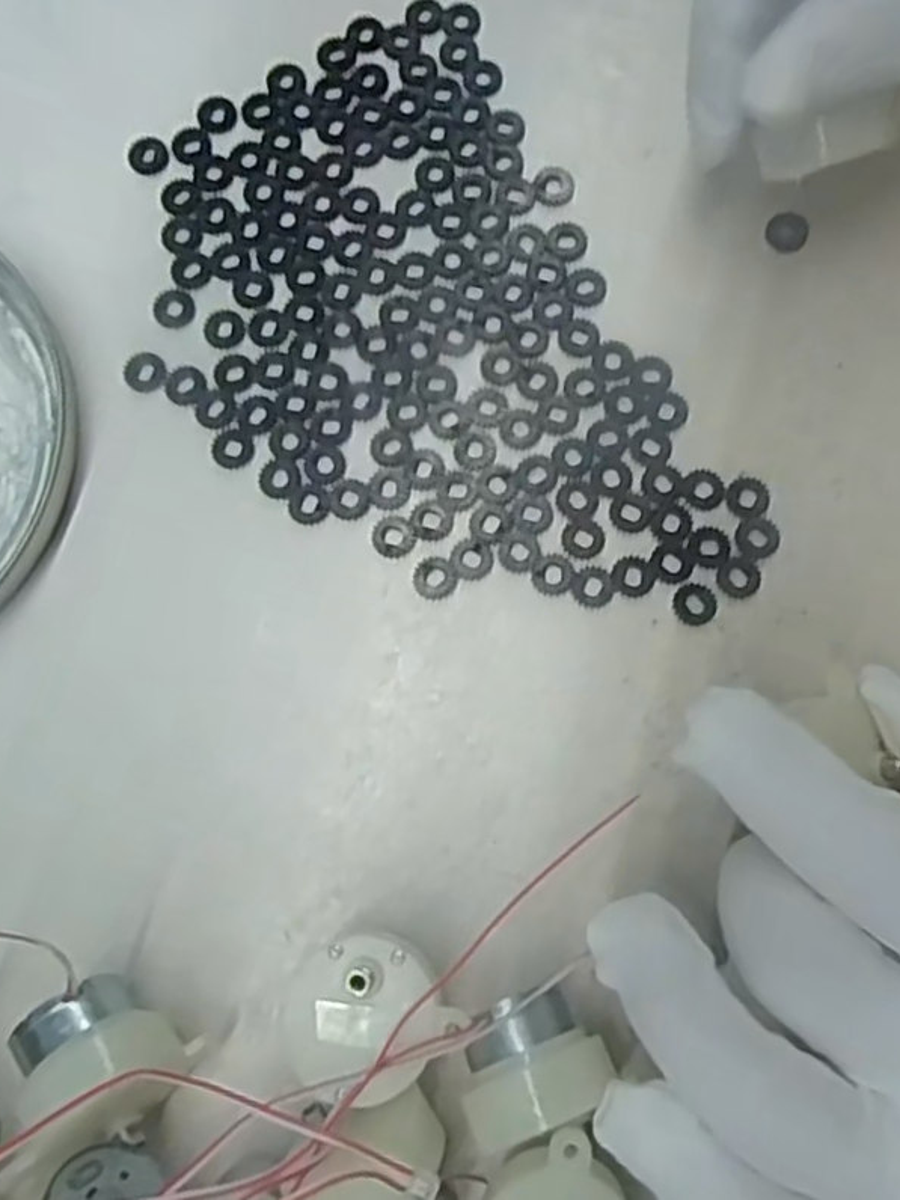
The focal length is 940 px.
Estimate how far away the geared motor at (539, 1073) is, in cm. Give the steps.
Edges: (462, 1110), (606, 1047)
Real size ≈ 3.3 cm
Size in the image = √((606 − 462)² + (1110 − 1047)²) = 157 px
Depth = focal length × real size / size in the image = 940 × 3.3 / 157 = 19.8 cm
